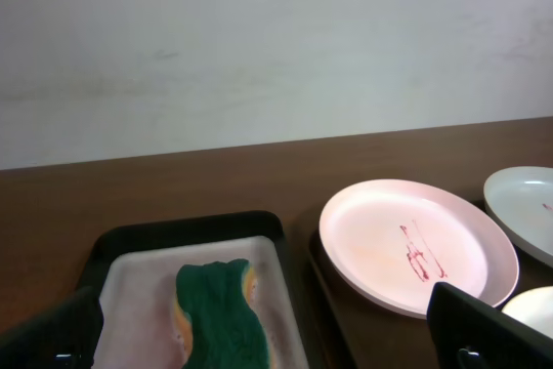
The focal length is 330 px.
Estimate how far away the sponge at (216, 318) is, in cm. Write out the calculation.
Actual span ≈ 6.2 cm
Opposite edges: (176, 326), (253, 311)
Span in the image = √((253 − 176)² + (326 − 311)²) = 78 px
Distance = focal length × actual span / span in the image = 330 × 6.2 / 78 = 26.2 cm
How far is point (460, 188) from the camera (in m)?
0.474
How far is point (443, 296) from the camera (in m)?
0.088
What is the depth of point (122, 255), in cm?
35.4
